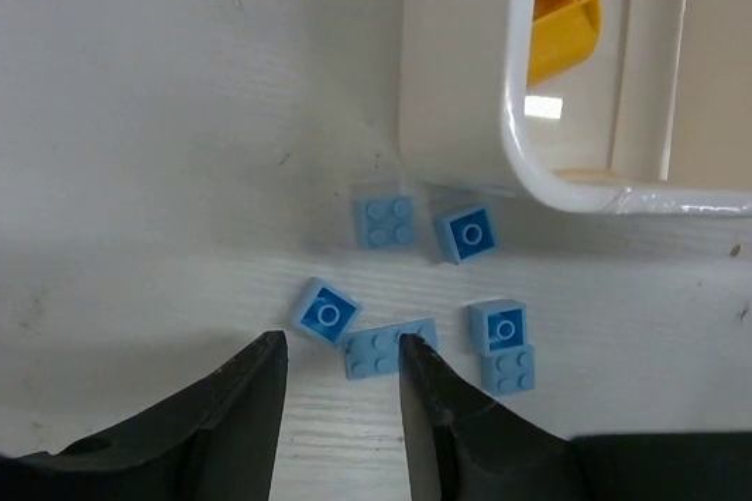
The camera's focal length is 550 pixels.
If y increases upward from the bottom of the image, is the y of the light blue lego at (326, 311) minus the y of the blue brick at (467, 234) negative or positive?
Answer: negative
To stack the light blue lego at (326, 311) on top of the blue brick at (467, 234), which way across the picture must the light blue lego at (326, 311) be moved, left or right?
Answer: right
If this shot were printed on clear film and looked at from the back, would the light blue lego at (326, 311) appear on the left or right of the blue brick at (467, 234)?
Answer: right
